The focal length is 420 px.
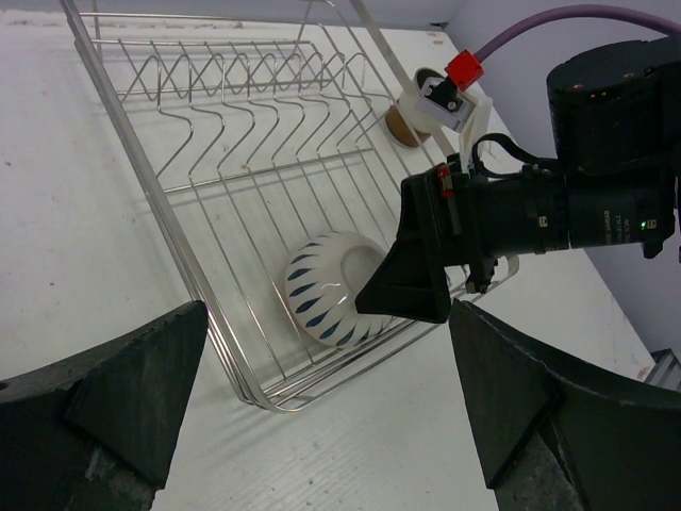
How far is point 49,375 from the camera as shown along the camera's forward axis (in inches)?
3.33

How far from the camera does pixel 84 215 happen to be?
1.136ft

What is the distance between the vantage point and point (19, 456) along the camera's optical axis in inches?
2.59

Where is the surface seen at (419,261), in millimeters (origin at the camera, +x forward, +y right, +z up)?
(290, 51, -2)

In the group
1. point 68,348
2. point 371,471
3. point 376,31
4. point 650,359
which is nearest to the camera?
point 68,348

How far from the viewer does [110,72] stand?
410mm

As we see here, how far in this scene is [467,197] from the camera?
277 mm

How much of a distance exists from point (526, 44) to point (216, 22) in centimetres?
54.8

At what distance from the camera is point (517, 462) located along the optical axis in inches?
3.88

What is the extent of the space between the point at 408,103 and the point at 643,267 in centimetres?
51.3

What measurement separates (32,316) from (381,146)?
42.8 cm

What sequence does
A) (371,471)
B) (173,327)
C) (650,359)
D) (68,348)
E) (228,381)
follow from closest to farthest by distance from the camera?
(173,327) < (68,348) < (228,381) < (371,471) < (650,359)

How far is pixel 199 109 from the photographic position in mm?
442

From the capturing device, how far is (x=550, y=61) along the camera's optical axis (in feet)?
2.37

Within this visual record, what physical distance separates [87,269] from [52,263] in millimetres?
24

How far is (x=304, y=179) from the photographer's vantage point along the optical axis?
0.48 m

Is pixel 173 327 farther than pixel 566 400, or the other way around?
pixel 173 327

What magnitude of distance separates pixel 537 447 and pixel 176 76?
0.49 metres

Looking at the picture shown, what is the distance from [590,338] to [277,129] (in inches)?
21.51

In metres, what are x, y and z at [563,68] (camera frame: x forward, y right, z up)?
(0.231, 0.122, 0.107)

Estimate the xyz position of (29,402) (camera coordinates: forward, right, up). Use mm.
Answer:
(67, -52, -24)

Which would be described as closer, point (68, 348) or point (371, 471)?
point (68, 348)

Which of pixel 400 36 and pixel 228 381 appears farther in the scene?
pixel 400 36
